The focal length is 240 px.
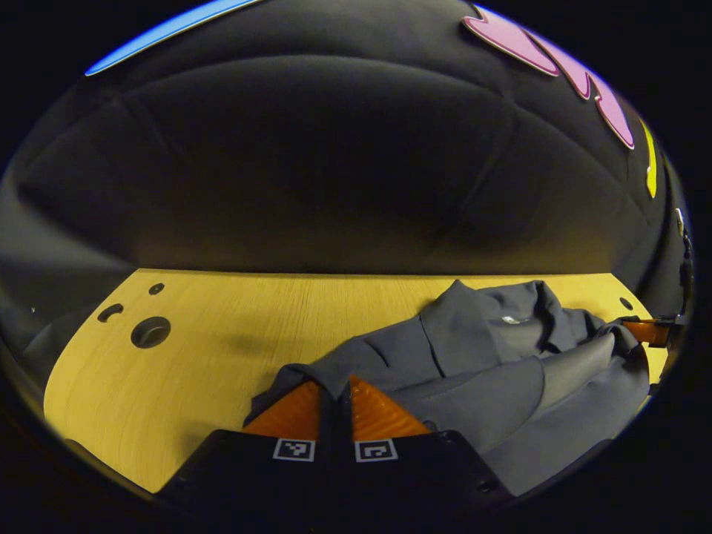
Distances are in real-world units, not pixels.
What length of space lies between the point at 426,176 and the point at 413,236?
7.6cm

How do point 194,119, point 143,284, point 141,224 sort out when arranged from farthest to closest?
point 143,284 > point 141,224 > point 194,119

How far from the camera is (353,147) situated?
0.158m

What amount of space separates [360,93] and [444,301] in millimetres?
229

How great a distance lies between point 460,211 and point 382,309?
0.462ft

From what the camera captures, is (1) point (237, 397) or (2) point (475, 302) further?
(2) point (475, 302)

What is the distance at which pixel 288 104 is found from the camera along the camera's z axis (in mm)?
124

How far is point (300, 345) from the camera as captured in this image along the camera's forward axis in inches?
7.92

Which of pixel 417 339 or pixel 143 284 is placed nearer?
pixel 417 339

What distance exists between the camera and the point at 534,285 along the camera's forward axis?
27.2 centimetres

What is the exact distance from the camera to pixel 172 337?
0.180 metres

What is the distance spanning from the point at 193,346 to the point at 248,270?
0.128 meters

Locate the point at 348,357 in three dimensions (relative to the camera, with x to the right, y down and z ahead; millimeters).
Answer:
(-5, 84, 181)

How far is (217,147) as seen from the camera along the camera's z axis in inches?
5.56

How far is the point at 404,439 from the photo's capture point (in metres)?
0.065

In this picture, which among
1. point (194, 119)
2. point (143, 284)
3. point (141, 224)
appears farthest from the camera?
point (143, 284)

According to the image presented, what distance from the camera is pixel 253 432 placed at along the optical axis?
69mm

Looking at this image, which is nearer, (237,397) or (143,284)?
(237,397)

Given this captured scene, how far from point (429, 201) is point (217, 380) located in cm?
25.9

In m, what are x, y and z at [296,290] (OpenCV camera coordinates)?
(-0.068, 0.030, 0.263)

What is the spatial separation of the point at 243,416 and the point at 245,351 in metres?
0.071

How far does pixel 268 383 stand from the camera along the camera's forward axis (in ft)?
0.531

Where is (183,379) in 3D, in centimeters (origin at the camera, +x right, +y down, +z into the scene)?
(-14.8, 11.2, 14.4)
